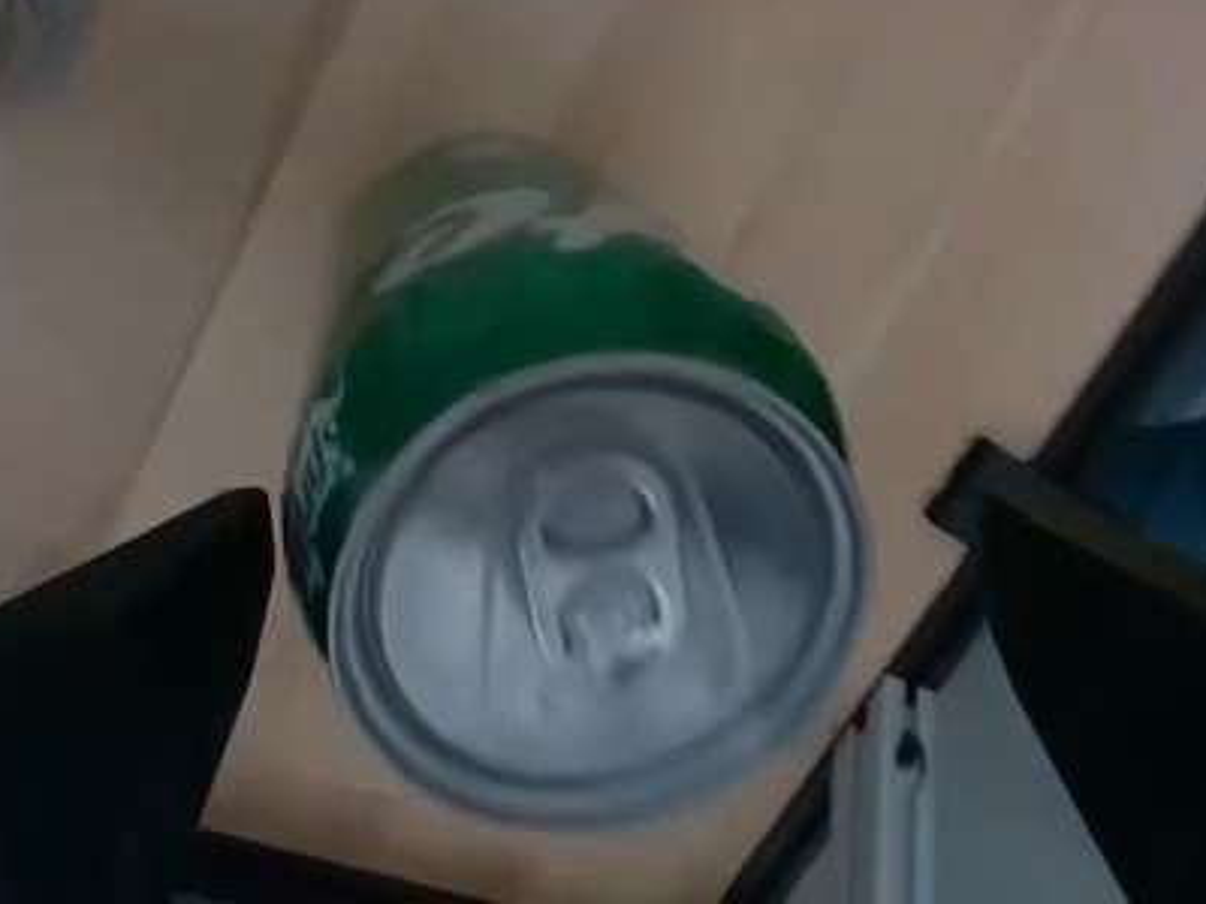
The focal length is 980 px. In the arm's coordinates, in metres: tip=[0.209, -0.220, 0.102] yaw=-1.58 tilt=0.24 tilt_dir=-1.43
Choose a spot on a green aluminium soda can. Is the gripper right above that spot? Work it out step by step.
Green aluminium soda can: at (580, 537)
Going straight down, the gripper lands at: (645, 542)
Offset right in the image ~ -0.011 m
Offset up in the image ~ 0.009 m
Image right, in the arm's axes = (cos(yaw), sin(yaw)) = (cos(-1.58), sin(-1.58)) = (-0.009, -1.000)
Image up, in the arm's axes = (-sin(yaw), cos(yaw)) = (1.000, -0.009)
Move = offset right * image right + offset up * image up = -0.011 * (-0.009, -1.000) + 0.009 * (1.000, -0.009) = (0.009, 0.011) m
Target = tip + move = (0.209, -0.220) + (0.009, 0.011) = (0.218, -0.209) m
Distance to move = sqrt(0.009**2 + 0.011**2) = 0.014 m
Lined up (within 0.02 m)? 0.014 < 0.02, so yes
